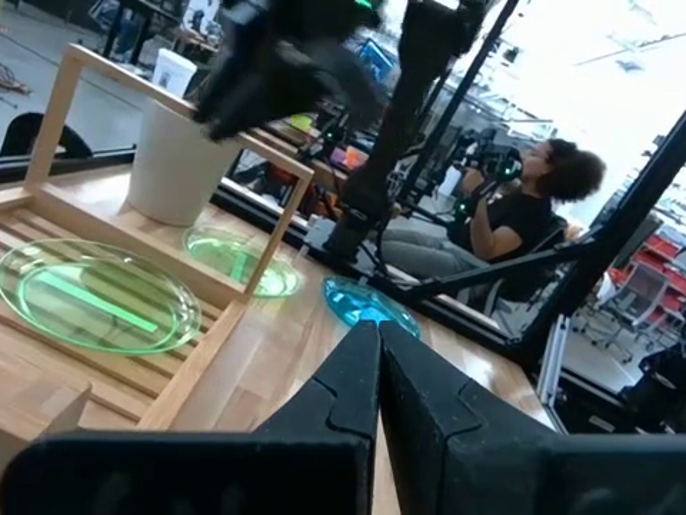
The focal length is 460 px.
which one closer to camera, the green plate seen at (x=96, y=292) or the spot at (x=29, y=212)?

The green plate seen at (x=96, y=292).

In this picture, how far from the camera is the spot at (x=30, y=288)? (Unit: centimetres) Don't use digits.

Thirty-six centimetres.

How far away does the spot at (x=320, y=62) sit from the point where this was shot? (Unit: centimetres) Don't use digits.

Twenty-eight centimetres.

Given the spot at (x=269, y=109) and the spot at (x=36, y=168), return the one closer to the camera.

The spot at (x=269, y=109).

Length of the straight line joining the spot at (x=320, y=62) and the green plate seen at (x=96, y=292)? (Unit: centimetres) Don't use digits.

Twenty-eight centimetres.

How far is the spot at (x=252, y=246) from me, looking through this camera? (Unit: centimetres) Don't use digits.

Sixty-eight centimetres.

